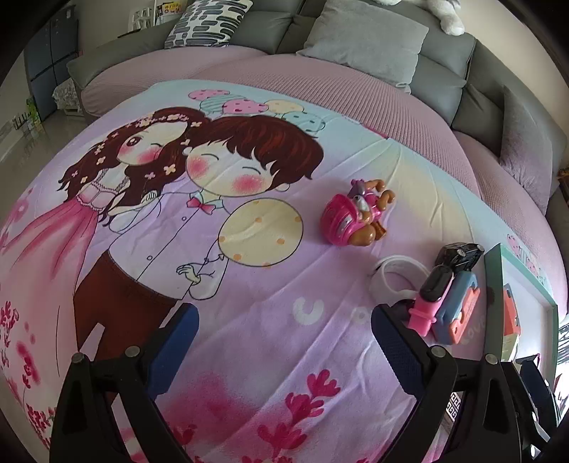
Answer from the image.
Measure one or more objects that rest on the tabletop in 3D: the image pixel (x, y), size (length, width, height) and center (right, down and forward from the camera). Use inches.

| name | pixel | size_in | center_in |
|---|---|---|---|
| pink toy figure | [353, 218] | [3.4, 1.8, 1.4] | [2.6, -0.6, 6.6] |

